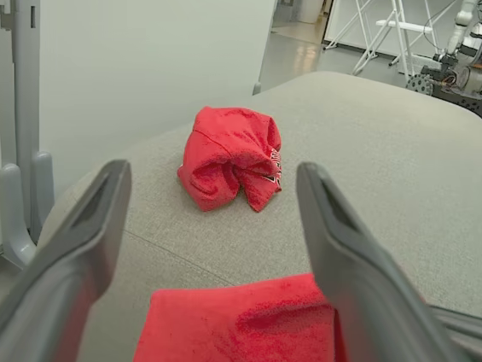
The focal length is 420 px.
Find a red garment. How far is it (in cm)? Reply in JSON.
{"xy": [232, 144], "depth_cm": 44.1}
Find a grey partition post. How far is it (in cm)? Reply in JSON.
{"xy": [27, 174], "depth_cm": 76.4}
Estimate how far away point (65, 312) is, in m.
0.069
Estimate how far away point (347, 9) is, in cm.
393.5
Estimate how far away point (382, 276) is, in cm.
7.5
